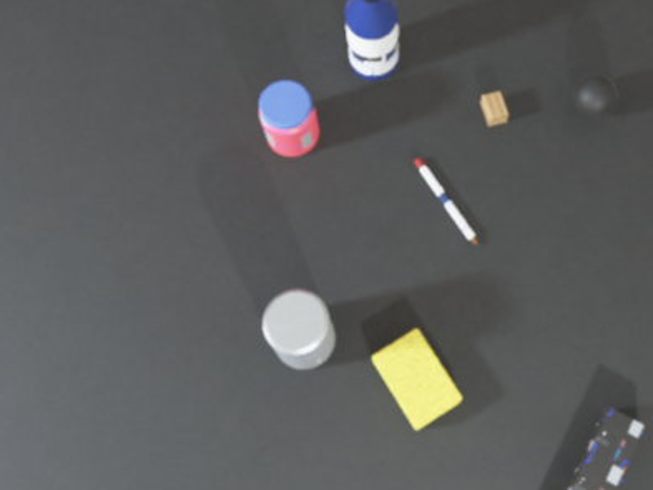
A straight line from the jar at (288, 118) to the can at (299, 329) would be 268 millimeters long.
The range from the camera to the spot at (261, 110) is 1133 millimeters.
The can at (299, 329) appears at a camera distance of 1033 millimeters.
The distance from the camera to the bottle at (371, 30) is 1117 millimeters.
